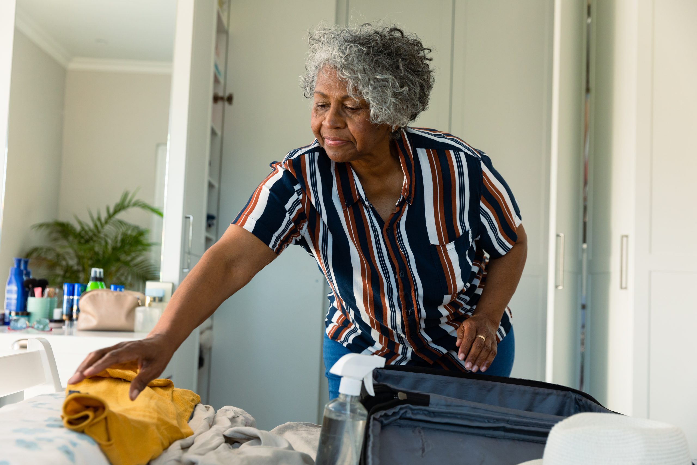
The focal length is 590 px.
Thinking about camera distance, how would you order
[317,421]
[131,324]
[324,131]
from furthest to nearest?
[317,421] > [131,324] > [324,131]

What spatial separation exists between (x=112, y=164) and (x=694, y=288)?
2.53m

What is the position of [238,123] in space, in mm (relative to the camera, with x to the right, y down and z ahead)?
(-573, -566, 3059)

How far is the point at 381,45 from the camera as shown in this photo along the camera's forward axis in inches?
43.6

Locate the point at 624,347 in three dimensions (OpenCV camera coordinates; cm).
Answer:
(116, 48, 247)

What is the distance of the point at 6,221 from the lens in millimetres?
2471

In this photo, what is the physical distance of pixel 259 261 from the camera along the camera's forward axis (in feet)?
3.56

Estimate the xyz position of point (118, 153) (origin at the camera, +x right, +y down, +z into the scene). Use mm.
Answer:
(-1023, -352, 2609)

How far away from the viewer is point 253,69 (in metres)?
3.05

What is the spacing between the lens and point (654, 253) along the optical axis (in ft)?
7.98

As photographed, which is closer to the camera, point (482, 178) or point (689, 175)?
point (482, 178)

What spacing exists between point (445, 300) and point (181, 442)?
619mm

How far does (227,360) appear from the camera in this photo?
9.70 ft

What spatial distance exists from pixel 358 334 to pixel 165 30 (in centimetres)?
197

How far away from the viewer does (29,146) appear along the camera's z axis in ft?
8.27

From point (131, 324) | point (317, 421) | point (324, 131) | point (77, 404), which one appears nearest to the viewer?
point (77, 404)

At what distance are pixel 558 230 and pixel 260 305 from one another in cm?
147

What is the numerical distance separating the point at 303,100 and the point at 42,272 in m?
1.46

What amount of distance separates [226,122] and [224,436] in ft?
7.82

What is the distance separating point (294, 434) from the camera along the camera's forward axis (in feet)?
3.29

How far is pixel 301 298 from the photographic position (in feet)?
9.75
